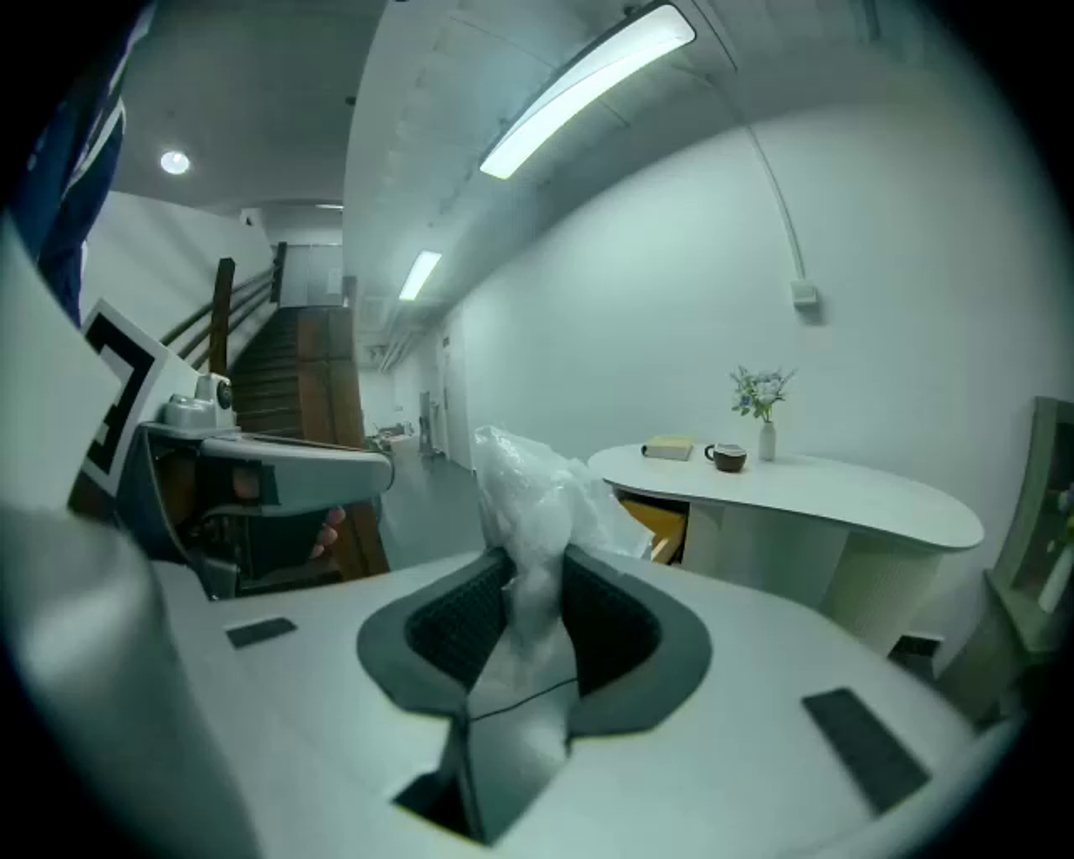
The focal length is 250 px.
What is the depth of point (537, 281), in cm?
170.2
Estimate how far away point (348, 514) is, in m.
0.62
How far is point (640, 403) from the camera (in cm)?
121.9
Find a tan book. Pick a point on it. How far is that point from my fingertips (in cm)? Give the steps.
Where the fingertips would meet: pixel (522, 546), depth: about 10.7 cm
Tan book: pixel (662, 445), depth: about 84.0 cm
Ahead = object depth - fingertip depth = 84.0 - 10.7 = 73.3 cm
Right of the fingertips: about 44.3 cm
Down from the fingertips: about 1.0 cm
Distance = sqrt(ahead^2 + right^2 + down^2) = sqrt(73.3^2 + 44.3^2 + 1.0^2) = 85.7 cm
